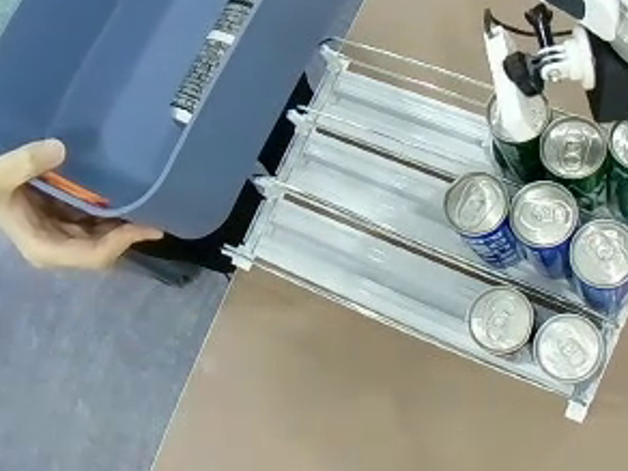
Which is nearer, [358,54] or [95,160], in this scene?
[95,160]

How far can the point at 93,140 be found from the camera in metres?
0.635

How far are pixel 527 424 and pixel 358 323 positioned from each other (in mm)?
187

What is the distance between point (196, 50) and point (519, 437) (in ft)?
1.428

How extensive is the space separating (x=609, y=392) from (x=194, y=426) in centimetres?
41.1

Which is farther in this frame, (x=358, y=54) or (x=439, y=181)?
(x=358, y=54)

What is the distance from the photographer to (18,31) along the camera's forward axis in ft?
1.927

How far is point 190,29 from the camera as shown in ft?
2.111

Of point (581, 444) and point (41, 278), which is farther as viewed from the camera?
point (41, 278)

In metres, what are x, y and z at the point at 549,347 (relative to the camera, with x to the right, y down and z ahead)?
(0.171, 0.082, 0.543)

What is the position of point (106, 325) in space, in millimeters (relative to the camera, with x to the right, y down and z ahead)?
(-532, 225, 1925)

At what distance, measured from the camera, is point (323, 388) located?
0.735 m

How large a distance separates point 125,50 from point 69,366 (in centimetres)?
146.0

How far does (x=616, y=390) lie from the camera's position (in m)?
0.635

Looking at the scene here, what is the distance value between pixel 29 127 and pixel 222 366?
0.309 meters

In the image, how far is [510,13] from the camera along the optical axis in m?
0.754

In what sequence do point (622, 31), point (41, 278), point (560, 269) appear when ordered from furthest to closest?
point (41, 278) → point (560, 269) → point (622, 31)

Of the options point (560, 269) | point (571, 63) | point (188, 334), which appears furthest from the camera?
point (188, 334)

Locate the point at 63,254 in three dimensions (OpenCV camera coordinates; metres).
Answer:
(-0.185, 0.014, 0.552)

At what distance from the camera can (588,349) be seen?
53.4cm

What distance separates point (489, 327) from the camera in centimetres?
56.5

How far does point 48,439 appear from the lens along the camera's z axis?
191.6 cm

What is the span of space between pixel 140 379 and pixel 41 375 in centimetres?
32.5
